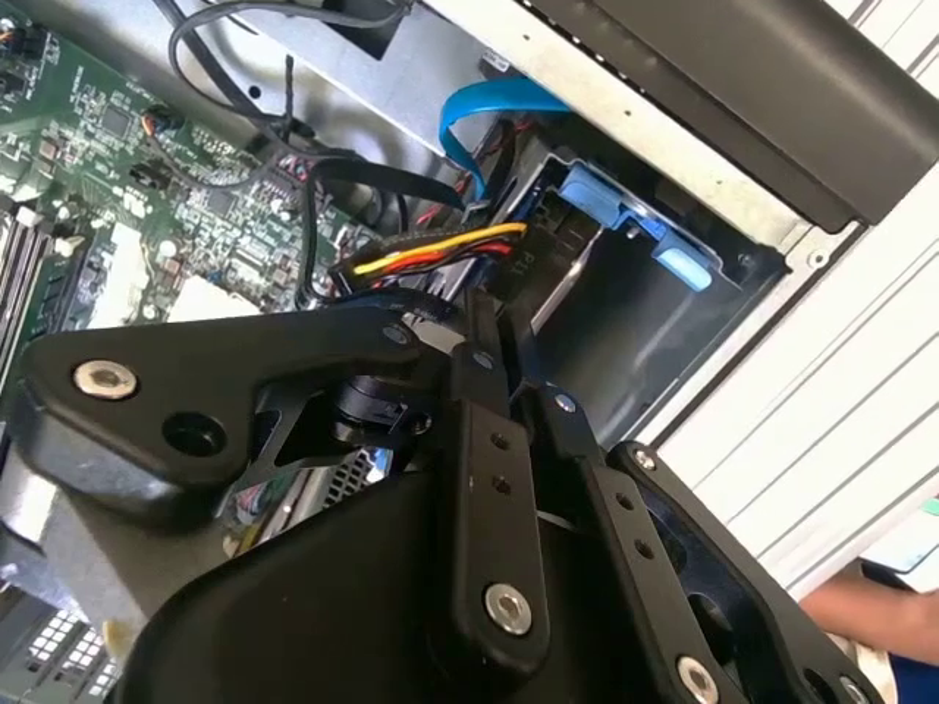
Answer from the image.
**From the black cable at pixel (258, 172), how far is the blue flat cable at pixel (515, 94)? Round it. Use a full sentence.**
Measured in 3D, the distance from the black cable at pixel (258, 172) to the blue flat cable at pixel (515, 94) is 7 in.

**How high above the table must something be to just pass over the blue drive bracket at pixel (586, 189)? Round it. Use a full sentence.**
Measured up from the table, the highest point of the blue drive bracket at pixel (586, 189) is at 6 in.

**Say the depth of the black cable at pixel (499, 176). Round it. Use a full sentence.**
The range from the camera to the black cable at pixel (499, 176) is 8 in.

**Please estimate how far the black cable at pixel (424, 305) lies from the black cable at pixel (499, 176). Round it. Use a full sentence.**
A straight line from the black cable at pixel (424, 305) to the black cable at pixel (499, 176) would be 3 in long.

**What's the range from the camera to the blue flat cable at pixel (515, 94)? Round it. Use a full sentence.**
Along the camera's viewing axis, the blue flat cable at pixel (515, 94) is 6 in out.

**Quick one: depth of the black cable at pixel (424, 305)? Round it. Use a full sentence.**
The image puts the black cable at pixel (424, 305) at a depth of 5 in.

